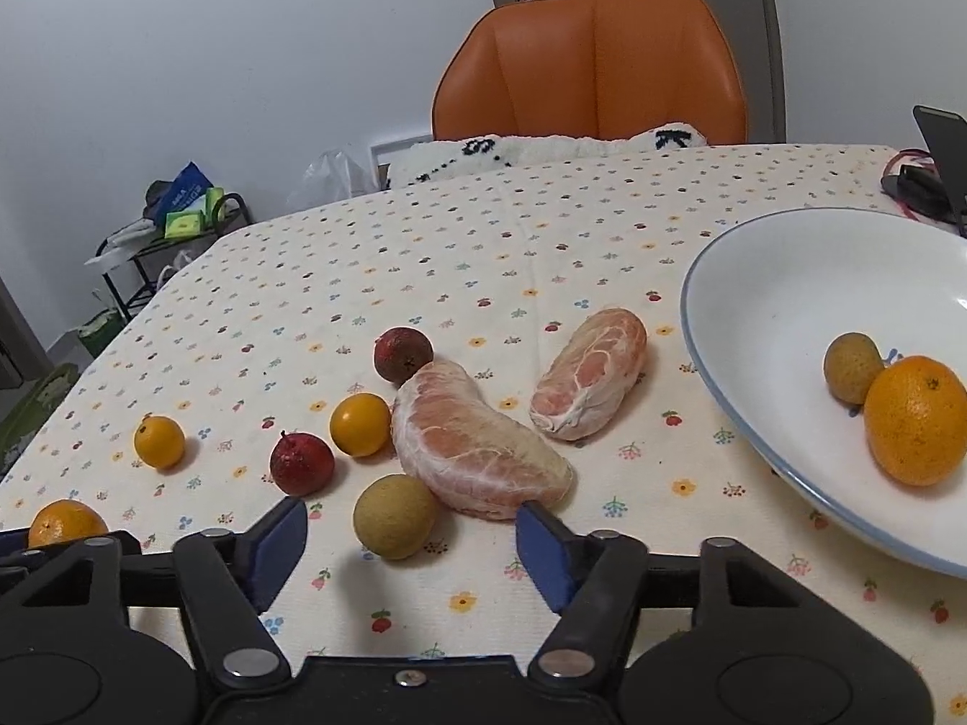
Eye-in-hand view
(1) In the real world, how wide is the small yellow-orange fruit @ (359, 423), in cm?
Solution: Best guess: 2.4 centimetres.
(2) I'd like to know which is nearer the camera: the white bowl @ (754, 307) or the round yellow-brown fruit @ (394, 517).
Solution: Pretty sure it's the round yellow-brown fruit.
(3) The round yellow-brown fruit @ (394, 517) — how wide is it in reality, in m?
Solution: Just about 0.028 metres.
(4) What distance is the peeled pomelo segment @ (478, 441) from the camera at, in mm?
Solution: I'd estimate 182 millimetres.
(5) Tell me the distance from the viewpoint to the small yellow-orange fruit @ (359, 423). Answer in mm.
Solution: Roughly 208 millimetres.
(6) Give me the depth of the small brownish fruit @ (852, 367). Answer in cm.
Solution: Around 14.4 centimetres.
